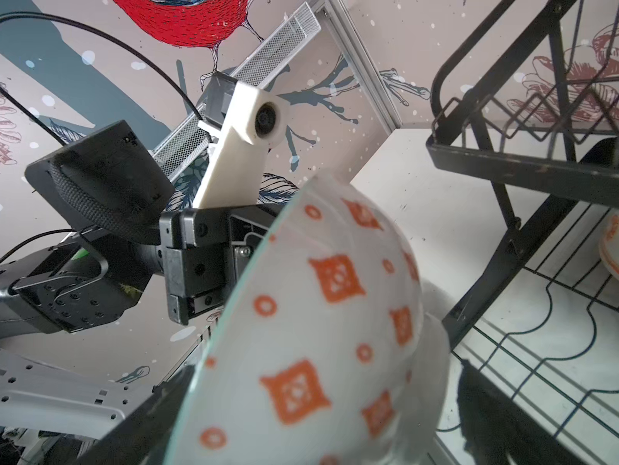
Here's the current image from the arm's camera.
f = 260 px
What's the planar correction from the current tool axis to the dish rack at pixel <582, 381>?
A: right: 23.3 cm and up: 13.6 cm
B: left: 23.3 cm and up: 13.6 cm
C: right: 23.3 cm and down: 13.6 cm
D: left: 23.3 cm and down: 13.6 cm
Answer: C: right: 23.3 cm and down: 13.6 cm
Range to the dish rack at pixel <582, 381>?
A: 13.7 cm
B: 23.7 cm
Answer: B: 23.7 cm
